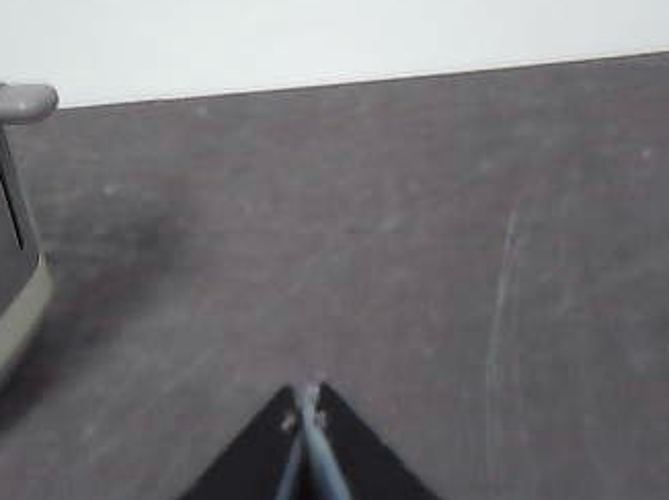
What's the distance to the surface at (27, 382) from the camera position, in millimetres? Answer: Somewhere near 433 millimetres.
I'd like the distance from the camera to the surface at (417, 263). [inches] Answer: Its depth is about 19.6 inches.
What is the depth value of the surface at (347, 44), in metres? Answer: It's roughly 0.772 metres from the lens.
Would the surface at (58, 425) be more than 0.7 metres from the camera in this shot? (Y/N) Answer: N
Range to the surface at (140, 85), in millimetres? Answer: Its depth is about 798 millimetres.
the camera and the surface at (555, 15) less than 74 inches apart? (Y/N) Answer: Y
